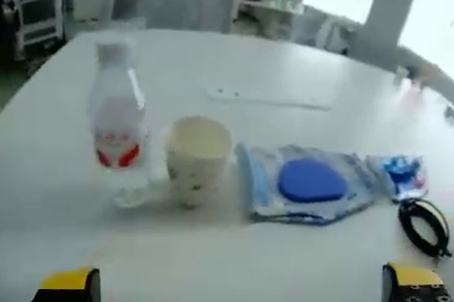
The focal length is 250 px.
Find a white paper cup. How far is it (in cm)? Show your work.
Pixel: (200, 143)
Edges: (178, 199), (209, 118)
Apparent span = √((209 − 178)² + (199 − 118)²) = 87 px
Real span ≈ 9.4 cm
Depth = focal length × real span ÷ apparent span = 250 × 9.4 ÷ 87 = 27.0 cm
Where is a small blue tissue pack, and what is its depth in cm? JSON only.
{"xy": [298, 184], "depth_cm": 31.9}
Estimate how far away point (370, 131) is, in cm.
51.4
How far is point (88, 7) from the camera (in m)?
3.443
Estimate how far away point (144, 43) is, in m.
0.692
